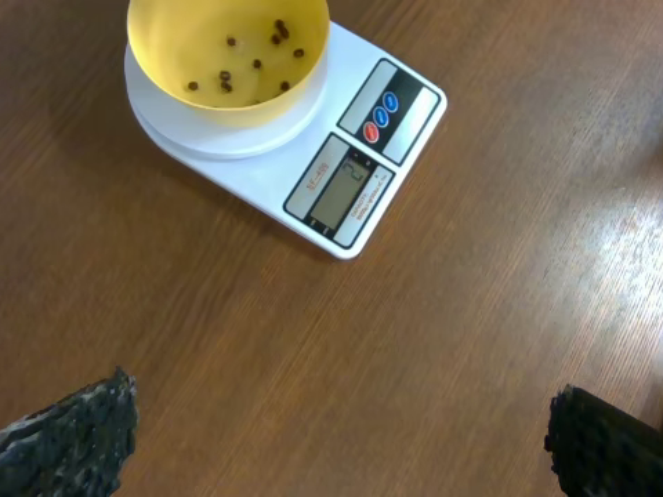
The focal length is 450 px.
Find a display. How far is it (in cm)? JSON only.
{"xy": [347, 181], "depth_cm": 32.1}
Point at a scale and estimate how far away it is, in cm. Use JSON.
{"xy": [316, 166], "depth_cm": 31.8}
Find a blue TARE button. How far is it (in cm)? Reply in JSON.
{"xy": [381, 118], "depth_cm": 33.1}
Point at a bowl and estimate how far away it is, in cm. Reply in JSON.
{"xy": [228, 53], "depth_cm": 30.9}
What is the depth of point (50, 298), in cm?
30.9
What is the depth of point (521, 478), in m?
0.306
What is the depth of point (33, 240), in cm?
31.7
